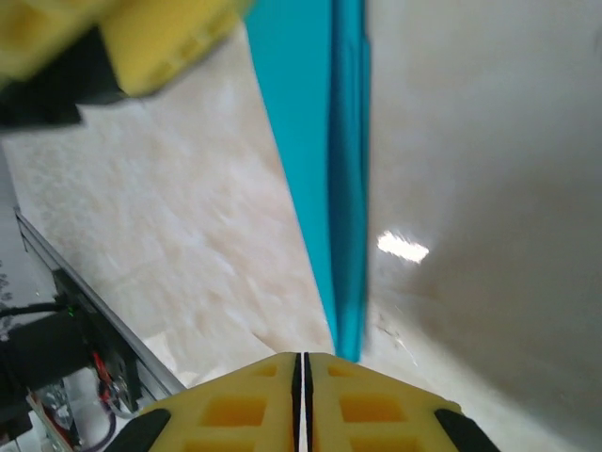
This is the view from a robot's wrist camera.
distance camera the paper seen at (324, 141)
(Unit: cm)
10.5 cm

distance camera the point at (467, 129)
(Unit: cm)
7.9 cm

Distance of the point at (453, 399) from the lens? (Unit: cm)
10.0 cm

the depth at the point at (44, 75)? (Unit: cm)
10.5 cm

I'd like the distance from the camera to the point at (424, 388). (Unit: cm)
10.6 cm

